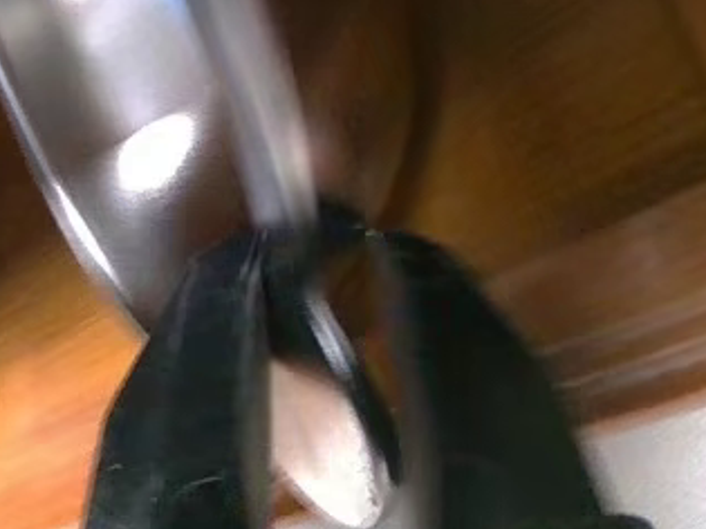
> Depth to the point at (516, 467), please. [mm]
77 mm or so.
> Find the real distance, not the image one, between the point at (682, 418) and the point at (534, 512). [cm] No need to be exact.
Roughly 6 cm in a straight line.
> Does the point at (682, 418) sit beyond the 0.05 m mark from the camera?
Yep.
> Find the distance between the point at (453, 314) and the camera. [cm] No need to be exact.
Its depth is about 9 cm.
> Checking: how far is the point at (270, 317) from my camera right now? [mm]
I'd say 100 mm.
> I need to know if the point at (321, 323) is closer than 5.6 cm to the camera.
Nope.
